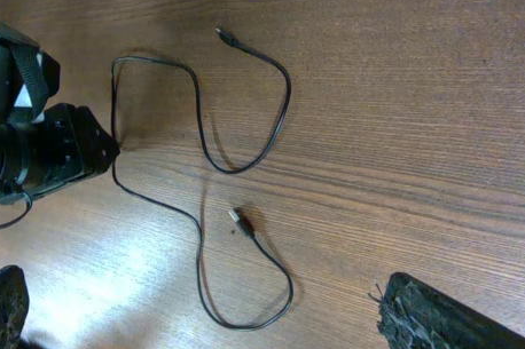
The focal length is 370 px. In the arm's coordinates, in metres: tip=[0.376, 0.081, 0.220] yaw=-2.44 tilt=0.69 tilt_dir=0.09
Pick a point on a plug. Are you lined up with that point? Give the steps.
Plug: at (243, 223)
Spot straight below the gripper: (377, 185)
Offset right in the picture ≈ -0.114 m
Offset up in the picture ≈ -0.046 m
Picture right, in the arm's axes = (cos(yaw), sin(yaw)) = (cos(-2.44), sin(-2.44)) = (-0.764, -0.645)
Picture up, in the arm's axes = (-sin(yaw), cos(yaw)) = (0.645, -0.764)
Move = offset right * picture right + offset up * picture up = -0.114 * (-0.764, -0.645) + (-0.046) * (0.645, -0.764) = (0.057, 0.109) m
Goal = tip + move = (0.376, 0.081) + (0.057, 0.109) = (0.433, 0.190) m
Length of the move = sqrt(0.057^2 + 0.109^2) = 0.123 m
Lined up (within 0.02 m)? 0.123 >= 0.02, so no
